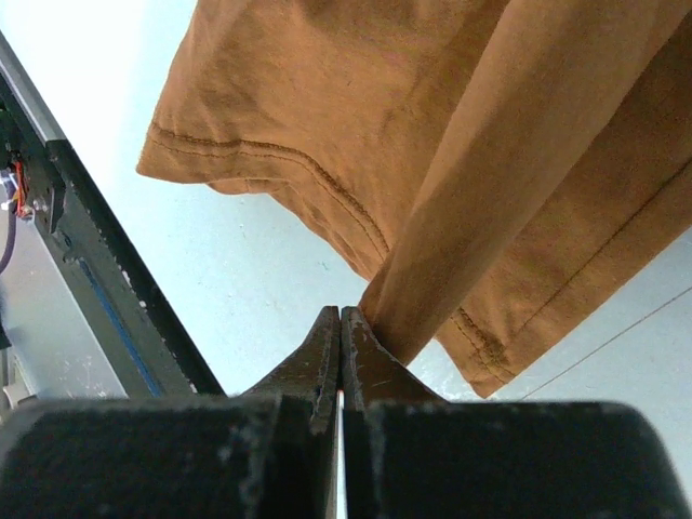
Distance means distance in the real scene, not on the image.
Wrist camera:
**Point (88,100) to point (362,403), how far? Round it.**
34 cm.

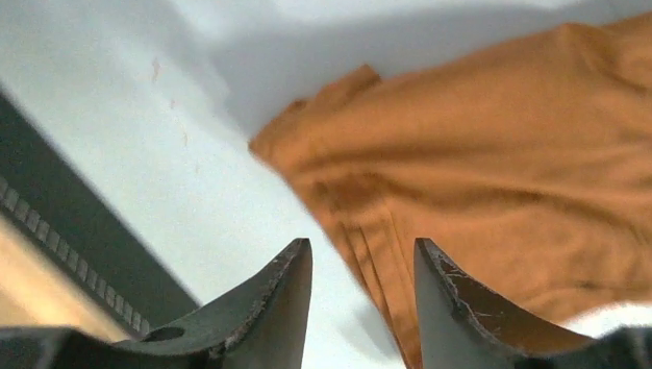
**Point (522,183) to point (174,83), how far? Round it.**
16 cm.

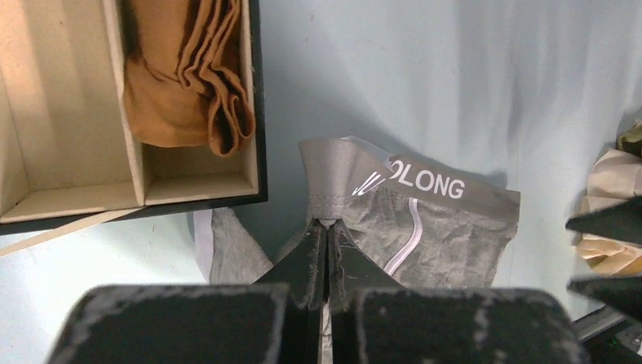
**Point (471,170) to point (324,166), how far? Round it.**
24 cm.

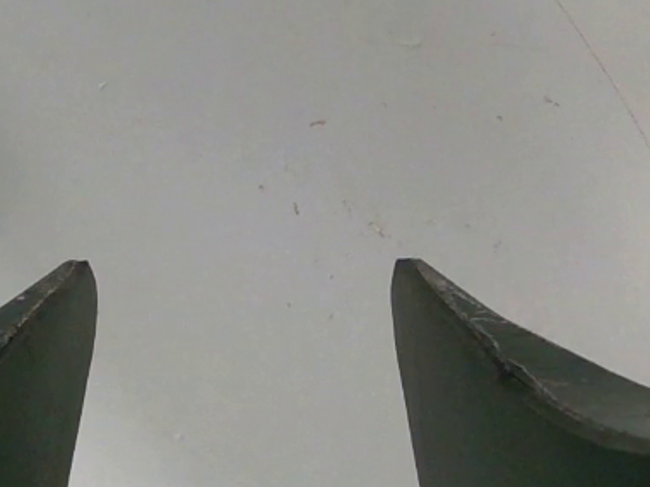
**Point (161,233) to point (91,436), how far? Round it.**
9 cm.

